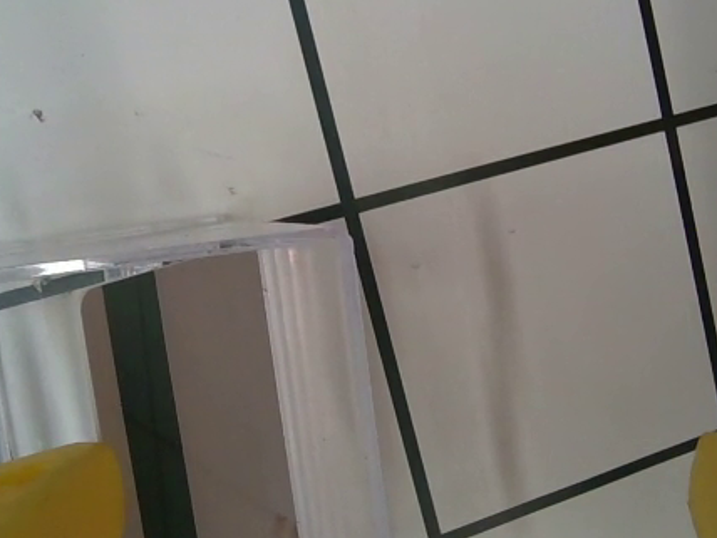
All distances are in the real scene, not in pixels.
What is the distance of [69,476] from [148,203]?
97mm

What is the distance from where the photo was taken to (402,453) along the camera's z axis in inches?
7.44

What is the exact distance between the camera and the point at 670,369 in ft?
0.660

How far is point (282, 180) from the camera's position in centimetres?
17.5

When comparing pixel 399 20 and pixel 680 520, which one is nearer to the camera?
pixel 399 20

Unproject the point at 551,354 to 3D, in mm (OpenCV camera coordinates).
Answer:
(57, 25, 193)

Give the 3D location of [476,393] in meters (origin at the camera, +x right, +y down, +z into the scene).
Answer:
(0.034, 0.035, 0.191)

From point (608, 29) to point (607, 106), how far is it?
0.022 metres

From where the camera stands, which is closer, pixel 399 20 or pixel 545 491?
pixel 399 20

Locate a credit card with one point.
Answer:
(215, 423)

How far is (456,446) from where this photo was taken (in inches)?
7.54

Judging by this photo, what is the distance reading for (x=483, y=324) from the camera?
0.619ft

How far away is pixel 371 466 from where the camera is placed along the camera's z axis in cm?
18.8

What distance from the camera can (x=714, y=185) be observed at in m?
0.196

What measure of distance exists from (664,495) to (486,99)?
134 mm

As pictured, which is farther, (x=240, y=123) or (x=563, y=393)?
(x=563, y=393)

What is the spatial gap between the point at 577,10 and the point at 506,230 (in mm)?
66

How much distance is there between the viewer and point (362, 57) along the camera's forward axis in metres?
0.174
